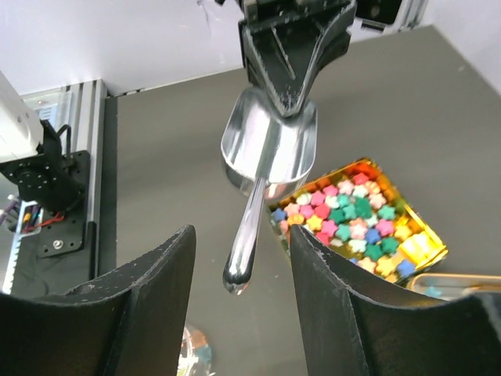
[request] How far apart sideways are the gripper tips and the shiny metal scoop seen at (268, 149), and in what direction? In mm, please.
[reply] Probably 16 millimetres to the right.
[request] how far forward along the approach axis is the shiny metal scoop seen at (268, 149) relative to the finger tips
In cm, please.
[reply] Roughly 7.3 centimetres ahead of the tips.
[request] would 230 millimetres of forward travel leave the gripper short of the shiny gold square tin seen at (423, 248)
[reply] No
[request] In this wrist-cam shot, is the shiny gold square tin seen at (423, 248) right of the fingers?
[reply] Yes
